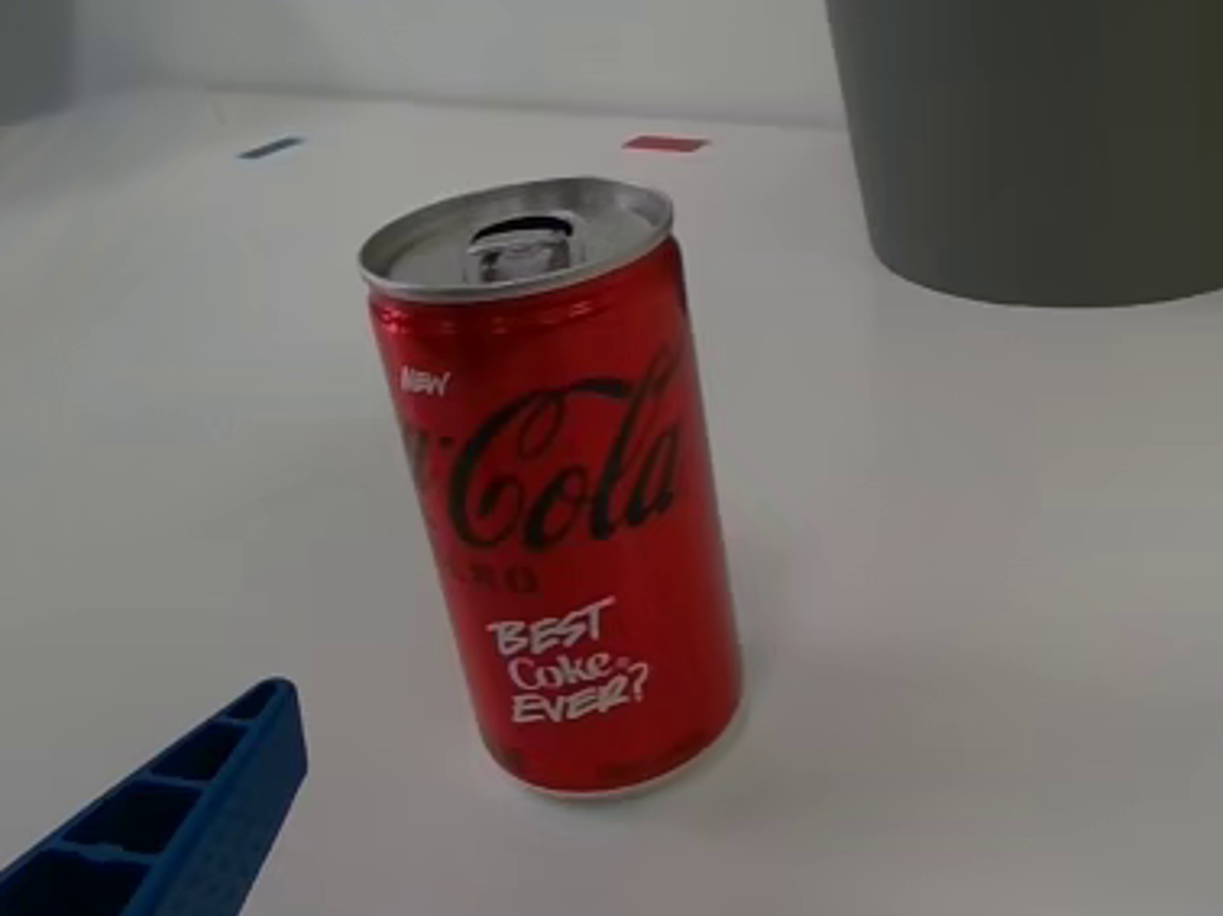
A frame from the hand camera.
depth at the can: 0.20 meters.
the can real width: 0.05 meters.
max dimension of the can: 0.11 meters.
